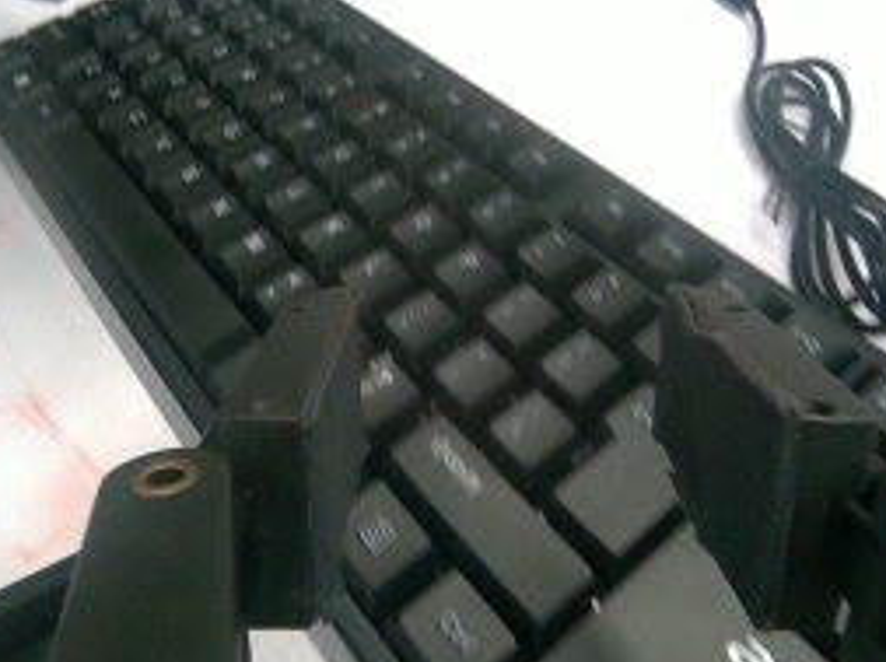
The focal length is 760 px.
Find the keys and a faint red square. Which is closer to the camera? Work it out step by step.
Keys: pixel (516, 450), depth ~ 15.5 cm
Faint red square: pixel (22, 467), depth ~ 18.2 cm
Comparison: 15.5 < 18.2
Closer: keys
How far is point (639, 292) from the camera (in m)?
0.180
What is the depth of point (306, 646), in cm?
15.3
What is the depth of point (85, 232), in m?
0.215
